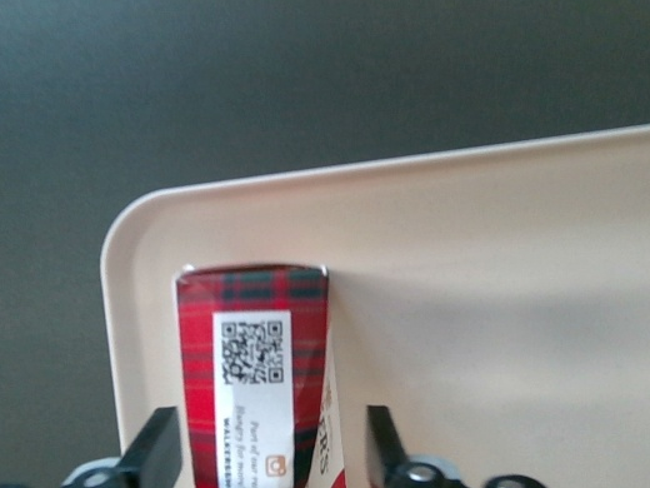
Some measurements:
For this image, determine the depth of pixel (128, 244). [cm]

22.0 cm

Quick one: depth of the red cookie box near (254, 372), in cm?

10.7 cm

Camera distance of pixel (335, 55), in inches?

9.1 in

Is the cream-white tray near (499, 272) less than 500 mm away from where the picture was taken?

yes

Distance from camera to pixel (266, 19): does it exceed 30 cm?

no

